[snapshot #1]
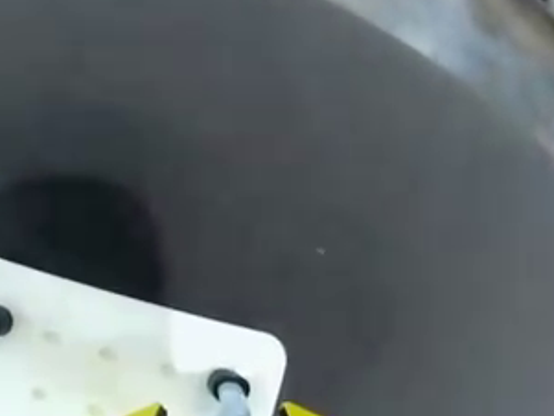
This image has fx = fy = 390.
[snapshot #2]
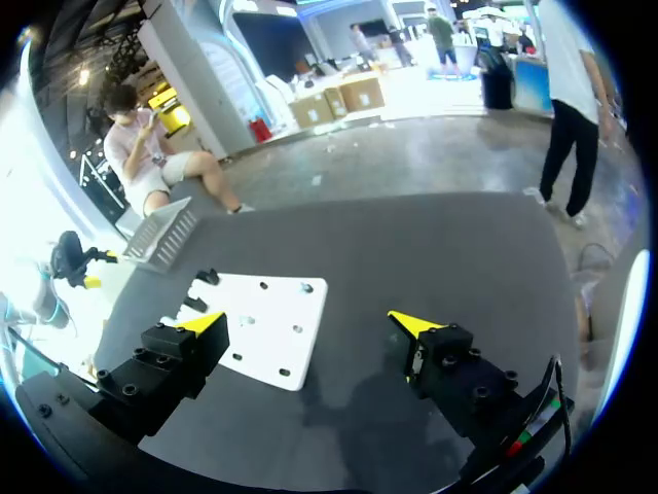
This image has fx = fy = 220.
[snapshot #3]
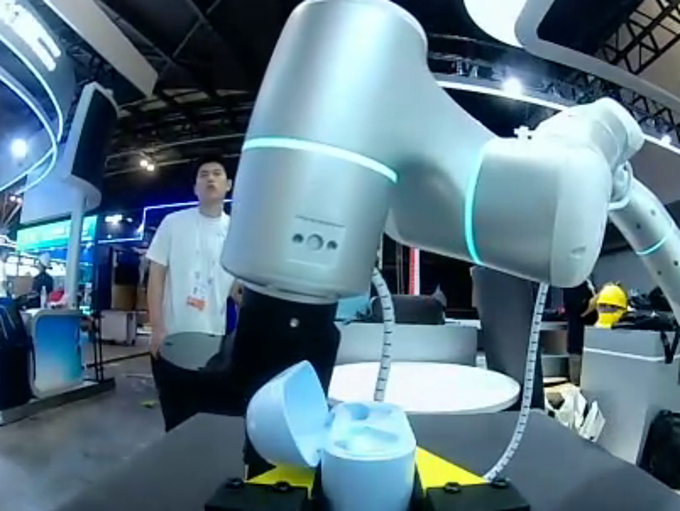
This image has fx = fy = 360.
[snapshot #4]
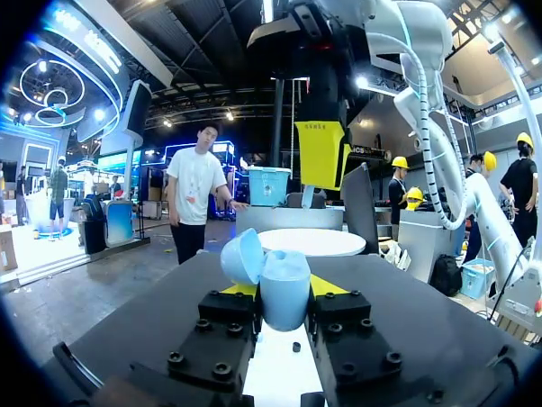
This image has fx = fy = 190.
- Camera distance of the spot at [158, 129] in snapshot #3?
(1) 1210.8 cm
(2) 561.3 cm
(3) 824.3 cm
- (2)
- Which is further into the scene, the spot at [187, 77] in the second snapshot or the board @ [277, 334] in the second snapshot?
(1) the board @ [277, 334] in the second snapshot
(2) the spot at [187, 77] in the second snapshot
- (2)
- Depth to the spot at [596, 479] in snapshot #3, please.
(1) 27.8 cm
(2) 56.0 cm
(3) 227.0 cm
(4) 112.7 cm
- (1)
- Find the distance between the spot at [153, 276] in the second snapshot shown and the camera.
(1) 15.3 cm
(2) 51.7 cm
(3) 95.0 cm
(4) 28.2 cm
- (2)
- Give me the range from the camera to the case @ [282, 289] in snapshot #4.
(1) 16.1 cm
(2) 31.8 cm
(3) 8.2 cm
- (3)
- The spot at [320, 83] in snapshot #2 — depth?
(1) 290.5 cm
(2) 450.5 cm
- (1)
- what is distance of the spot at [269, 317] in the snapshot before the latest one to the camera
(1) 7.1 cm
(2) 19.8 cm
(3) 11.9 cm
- (2)
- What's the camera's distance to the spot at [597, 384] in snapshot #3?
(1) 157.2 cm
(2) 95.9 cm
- (1)
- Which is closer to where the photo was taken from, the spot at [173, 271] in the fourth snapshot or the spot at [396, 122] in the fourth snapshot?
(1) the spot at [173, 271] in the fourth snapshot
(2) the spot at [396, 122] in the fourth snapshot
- (1)
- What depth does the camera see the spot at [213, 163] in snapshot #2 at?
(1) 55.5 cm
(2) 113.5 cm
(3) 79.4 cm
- (2)
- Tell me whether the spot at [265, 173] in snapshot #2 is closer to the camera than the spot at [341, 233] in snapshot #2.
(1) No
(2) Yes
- (1)
